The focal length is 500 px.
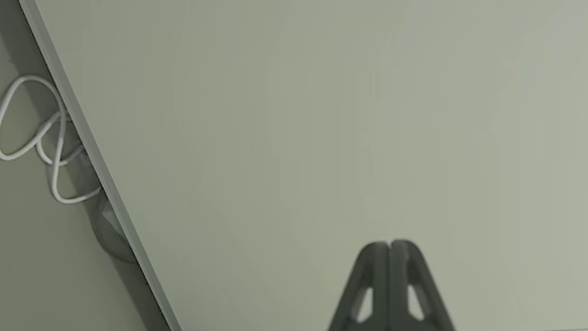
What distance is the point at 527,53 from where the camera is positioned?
0.61 meters

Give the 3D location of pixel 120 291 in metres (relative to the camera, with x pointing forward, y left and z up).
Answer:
(0.934, 0.302, -0.226)

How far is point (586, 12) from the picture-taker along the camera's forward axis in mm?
569

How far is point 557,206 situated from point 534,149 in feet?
0.35

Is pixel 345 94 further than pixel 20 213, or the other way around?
pixel 20 213

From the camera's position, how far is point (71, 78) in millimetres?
754

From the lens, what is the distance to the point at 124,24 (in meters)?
0.70

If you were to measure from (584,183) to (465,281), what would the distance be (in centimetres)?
25.4

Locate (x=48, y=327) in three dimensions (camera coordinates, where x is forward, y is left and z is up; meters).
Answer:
(0.765, 0.347, -0.235)

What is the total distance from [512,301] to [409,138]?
1.180 feet

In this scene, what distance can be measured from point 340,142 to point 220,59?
192 mm

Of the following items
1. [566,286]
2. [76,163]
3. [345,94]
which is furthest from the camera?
[76,163]

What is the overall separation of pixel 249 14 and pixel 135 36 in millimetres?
155

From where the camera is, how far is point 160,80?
72.8 cm

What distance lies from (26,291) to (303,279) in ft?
1.28

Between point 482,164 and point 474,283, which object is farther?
point 474,283

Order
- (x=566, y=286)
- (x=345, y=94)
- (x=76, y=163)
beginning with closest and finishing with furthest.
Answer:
(x=345, y=94)
(x=566, y=286)
(x=76, y=163)

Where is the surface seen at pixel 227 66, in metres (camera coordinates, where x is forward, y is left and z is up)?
(0.700, 0.082, 0.129)

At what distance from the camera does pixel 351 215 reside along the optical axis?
769 millimetres

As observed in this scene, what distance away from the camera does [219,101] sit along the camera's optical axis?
0.72 m

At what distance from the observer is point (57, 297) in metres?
0.79

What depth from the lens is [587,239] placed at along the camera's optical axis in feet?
2.30

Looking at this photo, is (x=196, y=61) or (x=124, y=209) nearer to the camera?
(x=196, y=61)
